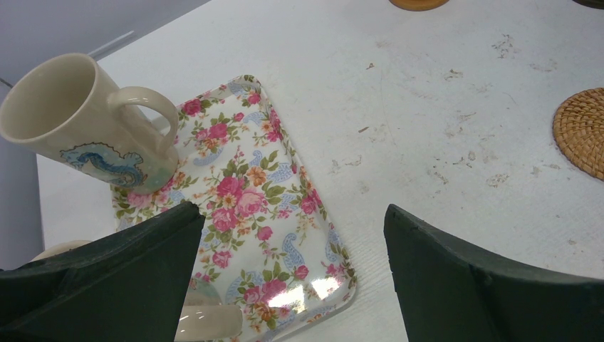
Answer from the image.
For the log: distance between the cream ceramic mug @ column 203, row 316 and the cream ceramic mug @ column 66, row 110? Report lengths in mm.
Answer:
258
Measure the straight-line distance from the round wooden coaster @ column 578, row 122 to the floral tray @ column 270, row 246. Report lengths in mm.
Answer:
322
